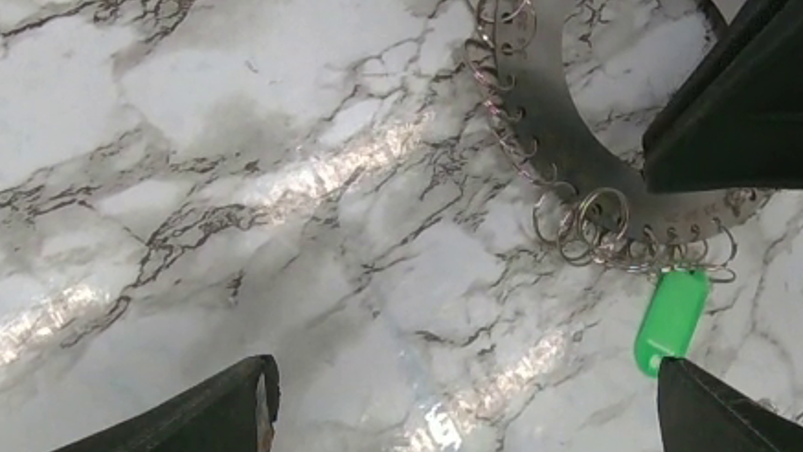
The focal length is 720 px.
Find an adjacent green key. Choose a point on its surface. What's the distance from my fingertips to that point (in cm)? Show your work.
Where the fingertips would meet: at (464, 375), depth: about 14.9 cm
Adjacent green key: at (680, 294), depth: about 27.9 cm
Ahead = object depth - fingertip depth = 27.9 - 14.9 = 13.0 cm
Right of the fingertips: about 7.8 cm
Down from the fingertips: about -1.5 cm
Straight-line distance = sqrt(ahead^2 + right^2 + down^2) = sqrt(13.0^2 + 7.8^2 + (-1.5)^2) = 15.2 cm
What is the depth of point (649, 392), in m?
0.278
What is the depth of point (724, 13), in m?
0.300
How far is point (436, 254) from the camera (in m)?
0.243
